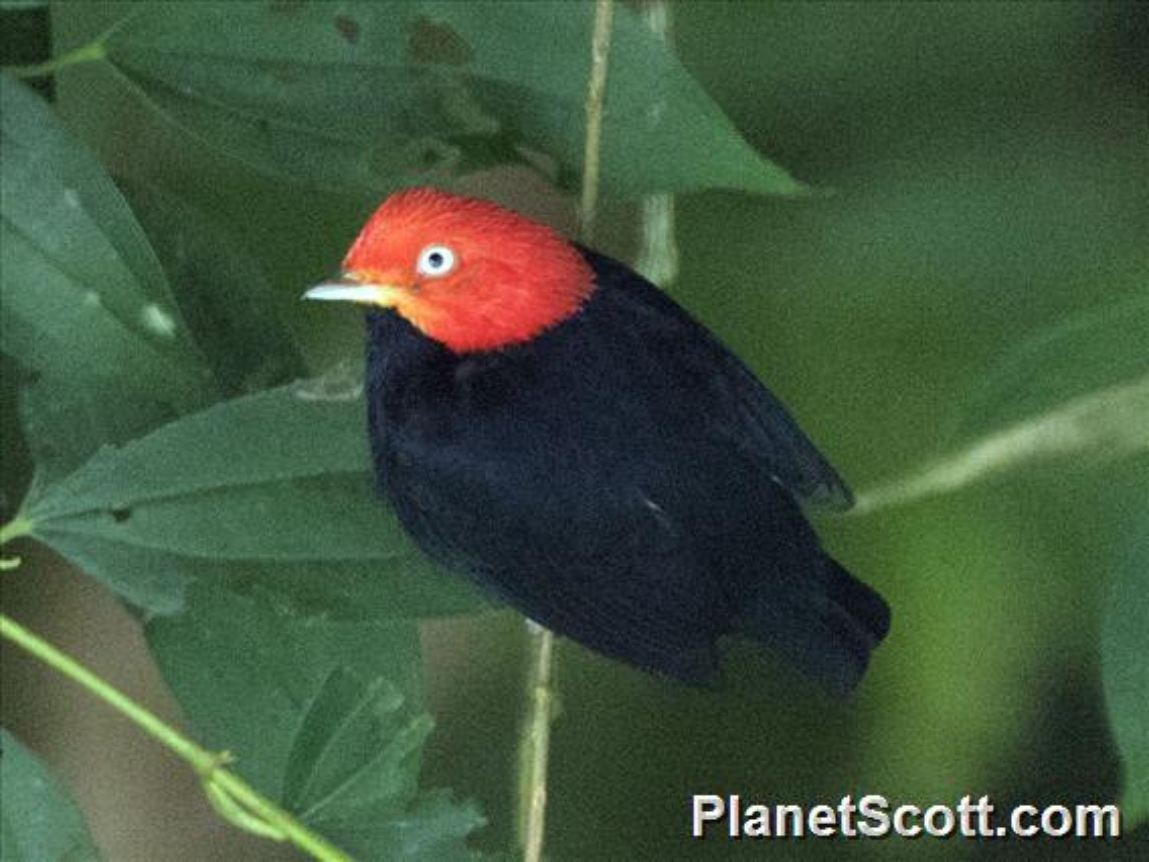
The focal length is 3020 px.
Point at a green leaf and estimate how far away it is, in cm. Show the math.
Position in the image: (249, 512)
Endpoints: (43, 492), (476, 593)
Apparent span = √((476 - 43)² + (593 - 492)²) = 445 px
Real span ≈ 6.4 cm
Depth = focal length · real span / apparent span = 3020 · 6.4 / 445 = 43.4 cm
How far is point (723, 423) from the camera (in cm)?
44.5
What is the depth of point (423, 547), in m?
0.439
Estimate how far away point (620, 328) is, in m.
0.446
